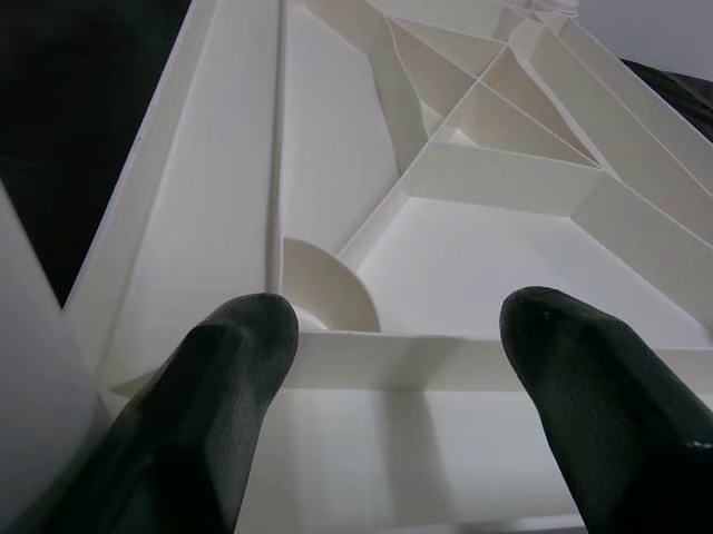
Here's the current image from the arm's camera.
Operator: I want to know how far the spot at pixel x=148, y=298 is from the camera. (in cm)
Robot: 12.5 cm.
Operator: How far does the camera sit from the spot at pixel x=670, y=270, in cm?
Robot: 20.6 cm.
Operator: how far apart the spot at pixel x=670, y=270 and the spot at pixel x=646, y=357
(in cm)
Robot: 16.8 cm.
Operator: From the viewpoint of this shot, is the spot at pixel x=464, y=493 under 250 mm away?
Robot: Yes.
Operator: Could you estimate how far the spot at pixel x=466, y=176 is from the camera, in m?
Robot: 0.206 m.
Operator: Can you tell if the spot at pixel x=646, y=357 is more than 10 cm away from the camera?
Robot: No.
